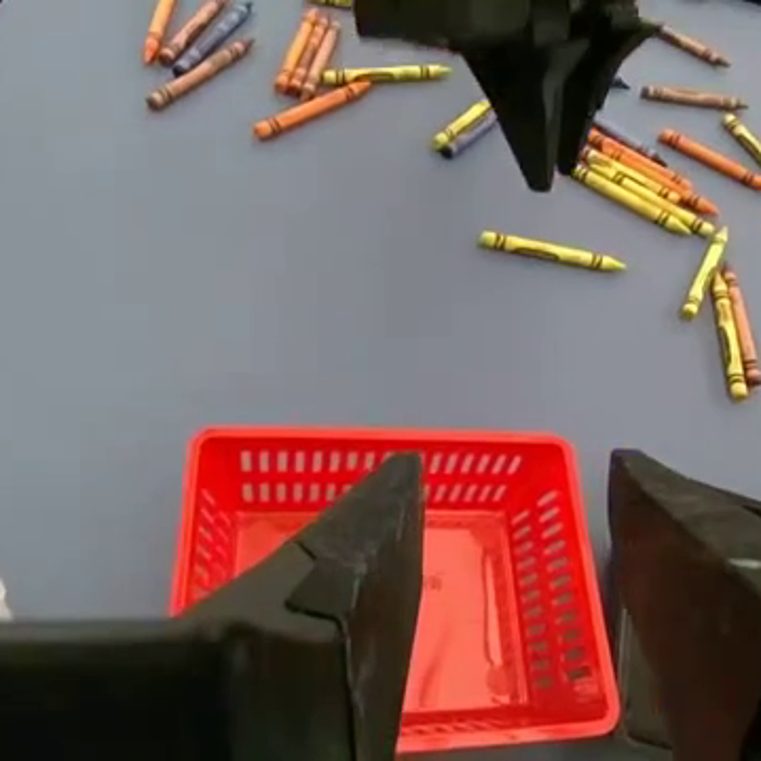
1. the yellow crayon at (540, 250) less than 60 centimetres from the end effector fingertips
Yes.
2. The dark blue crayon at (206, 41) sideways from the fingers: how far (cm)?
left by 17
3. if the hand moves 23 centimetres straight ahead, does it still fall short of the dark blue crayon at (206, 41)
Yes.
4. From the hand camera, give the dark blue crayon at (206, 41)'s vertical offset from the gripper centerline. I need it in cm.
up by 10
